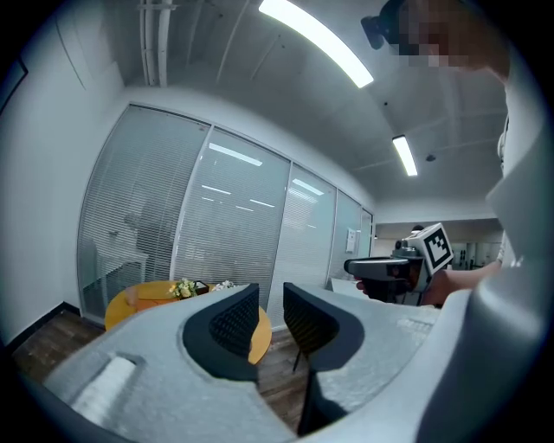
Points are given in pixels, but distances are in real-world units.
direct distance pixel [191, 240]–pixel [387, 225]: 15 feet
distance between pixel [264, 102] and pixel [261, 282]: 8 feet
estimated depth of pixel [350, 162]: 9 feet
range to pixel [387, 225]: 11 feet
pixel [264, 102] depth value: 5 feet
distance pixel [230, 250] to pixel [321, 274]: 5 feet
pixel [230, 250] camera depth: 4 feet
